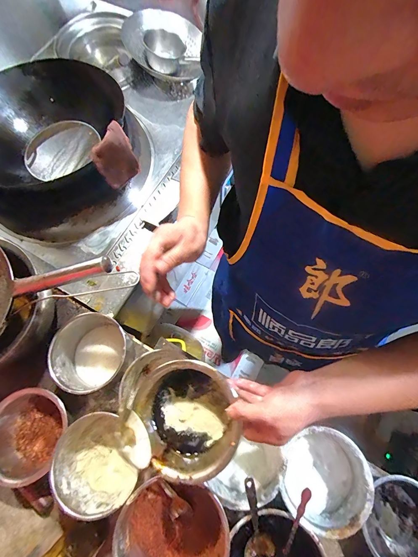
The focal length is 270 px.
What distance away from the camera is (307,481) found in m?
0.536

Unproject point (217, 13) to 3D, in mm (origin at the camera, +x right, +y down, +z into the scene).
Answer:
(8, -255, 258)

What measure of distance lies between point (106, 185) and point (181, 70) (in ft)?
1.946

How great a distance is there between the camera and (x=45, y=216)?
0.707 meters

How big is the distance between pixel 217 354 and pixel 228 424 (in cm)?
95.5

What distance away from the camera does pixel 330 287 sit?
0.998 feet

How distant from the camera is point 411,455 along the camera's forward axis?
0.672m

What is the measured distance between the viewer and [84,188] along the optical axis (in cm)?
67.1

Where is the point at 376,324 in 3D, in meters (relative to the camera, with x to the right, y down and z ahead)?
(0.200, 0.055, 0.320)

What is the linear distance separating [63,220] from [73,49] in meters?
0.784

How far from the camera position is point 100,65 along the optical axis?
1.099 m

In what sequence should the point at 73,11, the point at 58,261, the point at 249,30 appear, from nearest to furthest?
the point at 249,30, the point at 58,261, the point at 73,11

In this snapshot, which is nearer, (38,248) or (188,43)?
(38,248)

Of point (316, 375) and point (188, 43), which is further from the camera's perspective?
point (188, 43)

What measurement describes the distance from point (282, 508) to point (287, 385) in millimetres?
275

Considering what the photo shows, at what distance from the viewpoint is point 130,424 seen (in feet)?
1.151

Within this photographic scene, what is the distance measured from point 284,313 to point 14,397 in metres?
0.562

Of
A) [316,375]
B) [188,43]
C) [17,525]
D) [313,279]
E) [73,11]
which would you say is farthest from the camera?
[73,11]

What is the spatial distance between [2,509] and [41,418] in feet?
0.533

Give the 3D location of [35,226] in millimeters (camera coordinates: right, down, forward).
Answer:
(-470, -141, 725)

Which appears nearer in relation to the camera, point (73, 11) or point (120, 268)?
point (120, 268)

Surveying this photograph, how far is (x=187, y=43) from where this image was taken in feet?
3.158

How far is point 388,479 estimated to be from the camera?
0.506 meters
